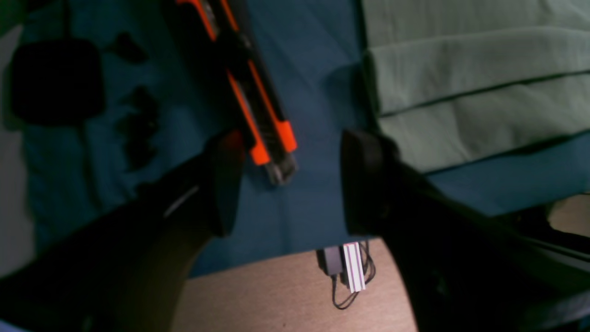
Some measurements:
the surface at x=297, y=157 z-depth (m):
0.176
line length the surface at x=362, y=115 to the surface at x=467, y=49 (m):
0.093
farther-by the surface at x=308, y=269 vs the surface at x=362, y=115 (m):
0.769
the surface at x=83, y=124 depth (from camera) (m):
0.153
